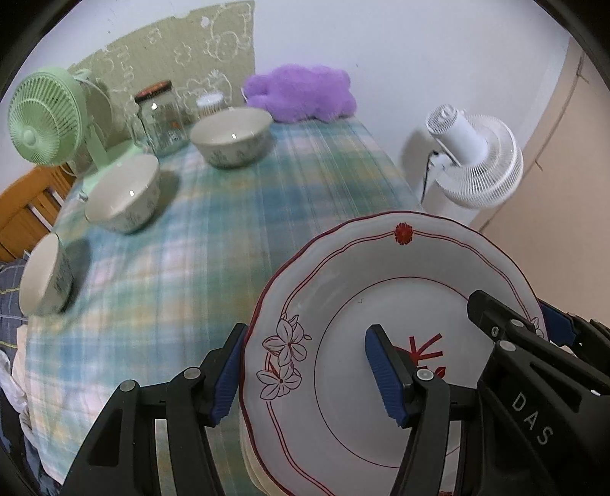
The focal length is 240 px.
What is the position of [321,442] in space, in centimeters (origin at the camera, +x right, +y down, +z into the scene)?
(0.7, 8.3, 8.7)

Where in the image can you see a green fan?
(44,116)

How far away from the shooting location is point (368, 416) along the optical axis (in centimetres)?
10.3

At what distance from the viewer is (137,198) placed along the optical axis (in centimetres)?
20.7

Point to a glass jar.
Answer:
(162,116)

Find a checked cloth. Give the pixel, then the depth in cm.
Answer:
(236, 214), 28.4 cm

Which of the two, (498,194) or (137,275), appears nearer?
(137,275)

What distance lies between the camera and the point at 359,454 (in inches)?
3.49

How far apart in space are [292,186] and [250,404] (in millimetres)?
282

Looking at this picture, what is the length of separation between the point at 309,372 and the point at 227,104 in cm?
54.5

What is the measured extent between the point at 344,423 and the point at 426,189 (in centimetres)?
62.6

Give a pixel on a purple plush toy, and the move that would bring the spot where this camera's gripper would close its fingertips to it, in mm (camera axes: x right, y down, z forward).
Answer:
[300,94], offset (-12, -358, 225)

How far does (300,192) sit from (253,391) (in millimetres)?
266

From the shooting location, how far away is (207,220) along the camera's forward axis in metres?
0.28

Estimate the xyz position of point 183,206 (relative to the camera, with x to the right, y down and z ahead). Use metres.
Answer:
(-0.173, -0.083, 0.289)

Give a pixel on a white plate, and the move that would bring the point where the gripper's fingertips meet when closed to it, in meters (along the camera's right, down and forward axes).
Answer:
[343,305], offset (0.021, -0.013, -0.001)

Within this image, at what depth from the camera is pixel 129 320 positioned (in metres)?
0.21

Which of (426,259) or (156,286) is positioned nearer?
(426,259)

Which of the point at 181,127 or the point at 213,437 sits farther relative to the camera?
the point at 181,127

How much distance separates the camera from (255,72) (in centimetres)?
36.1

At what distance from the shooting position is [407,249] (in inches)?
5.17

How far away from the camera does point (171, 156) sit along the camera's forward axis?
13.83 inches
